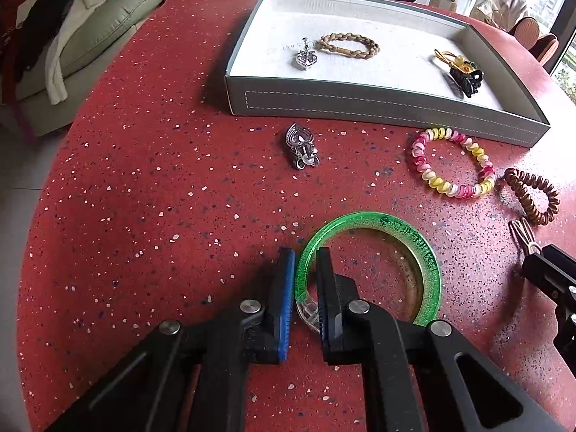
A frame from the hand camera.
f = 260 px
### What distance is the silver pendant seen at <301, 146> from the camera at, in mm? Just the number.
163

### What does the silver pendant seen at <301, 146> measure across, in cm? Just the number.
1.7

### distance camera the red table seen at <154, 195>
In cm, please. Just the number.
14.7

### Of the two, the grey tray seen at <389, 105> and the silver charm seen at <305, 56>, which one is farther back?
silver charm

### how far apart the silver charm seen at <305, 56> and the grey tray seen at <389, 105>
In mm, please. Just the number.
94

